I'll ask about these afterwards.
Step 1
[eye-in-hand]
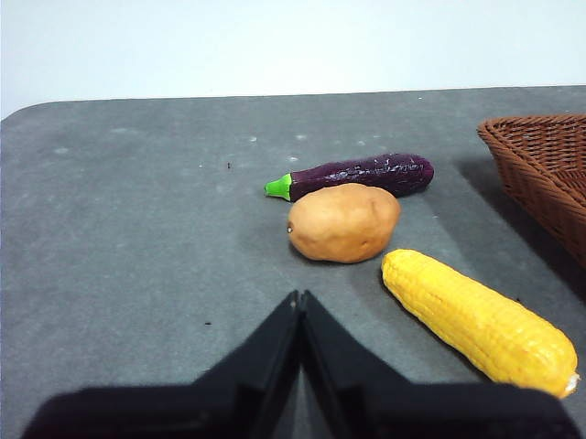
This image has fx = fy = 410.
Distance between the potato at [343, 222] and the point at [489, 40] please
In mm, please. 595 millimeters
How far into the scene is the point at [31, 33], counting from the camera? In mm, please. Maybe 644 millimeters.
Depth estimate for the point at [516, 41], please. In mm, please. It's about 722 millimeters away.
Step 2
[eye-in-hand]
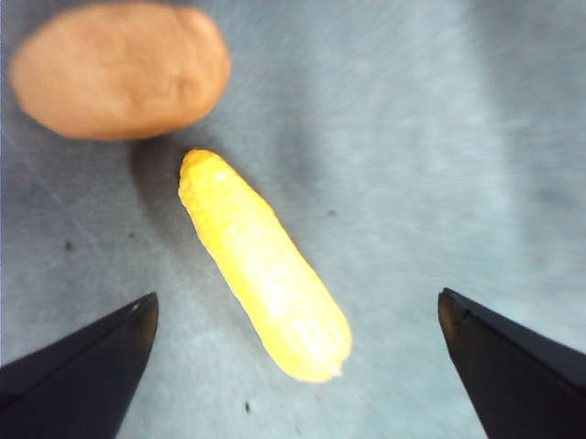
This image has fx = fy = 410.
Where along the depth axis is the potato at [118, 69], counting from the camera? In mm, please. Estimated at 172 millimeters.
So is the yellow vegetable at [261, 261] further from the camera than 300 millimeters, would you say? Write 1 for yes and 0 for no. 0
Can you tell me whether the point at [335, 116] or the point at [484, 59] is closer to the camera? The point at [335, 116], I think.
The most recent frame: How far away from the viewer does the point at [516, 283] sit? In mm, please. It's roughly 325 millimeters from the lens.
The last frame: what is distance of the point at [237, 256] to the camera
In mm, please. The depth is 201 millimeters.
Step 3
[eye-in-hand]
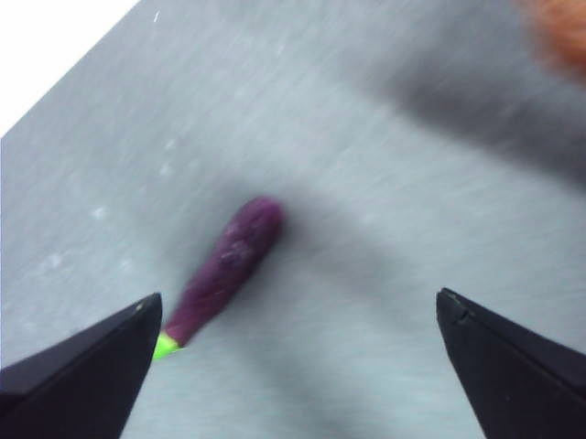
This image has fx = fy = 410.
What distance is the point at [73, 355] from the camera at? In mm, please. It's about 89 millimeters away.
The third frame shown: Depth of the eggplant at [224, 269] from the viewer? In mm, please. I'd estimate 346 millimeters.
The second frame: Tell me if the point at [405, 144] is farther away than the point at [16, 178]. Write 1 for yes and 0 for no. 1
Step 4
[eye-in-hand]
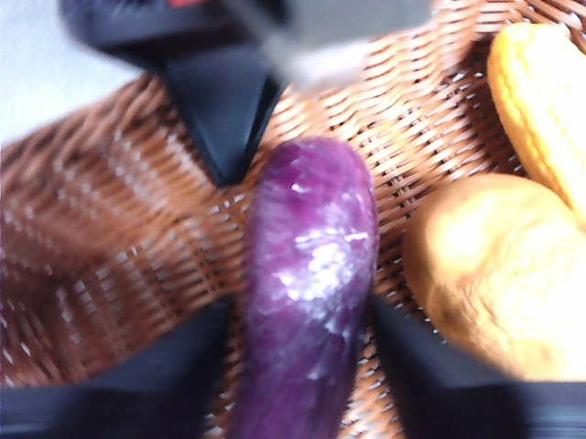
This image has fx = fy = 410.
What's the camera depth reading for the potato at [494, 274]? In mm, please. Roughly 135 millimeters.
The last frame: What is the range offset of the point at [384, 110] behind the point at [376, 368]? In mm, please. Just about 109 millimeters.
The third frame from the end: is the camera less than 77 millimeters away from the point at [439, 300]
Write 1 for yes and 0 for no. 0
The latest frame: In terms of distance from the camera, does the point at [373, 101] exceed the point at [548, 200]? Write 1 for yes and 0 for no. 1
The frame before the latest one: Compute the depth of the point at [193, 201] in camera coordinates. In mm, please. Somewhere near 417 millimeters.
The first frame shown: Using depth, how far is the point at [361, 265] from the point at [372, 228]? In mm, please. approx 39 millimeters
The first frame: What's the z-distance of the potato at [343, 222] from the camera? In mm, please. The depth is 301 millimeters.
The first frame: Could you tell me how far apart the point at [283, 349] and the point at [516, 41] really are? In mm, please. Approximately 807 millimeters.
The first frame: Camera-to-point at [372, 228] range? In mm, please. Looks like 309 millimeters.
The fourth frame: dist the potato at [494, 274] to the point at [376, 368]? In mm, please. approx 71 millimeters
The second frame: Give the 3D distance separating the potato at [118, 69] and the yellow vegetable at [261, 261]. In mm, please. About 104 millimeters.
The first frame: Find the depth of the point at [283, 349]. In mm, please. Roughly 94 millimeters.
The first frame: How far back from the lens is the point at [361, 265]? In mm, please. I'd say 334 millimeters.
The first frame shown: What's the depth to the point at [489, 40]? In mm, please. 716 millimeters, roughly.
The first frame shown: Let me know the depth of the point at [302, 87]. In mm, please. I'd estimate 730 millimeters.
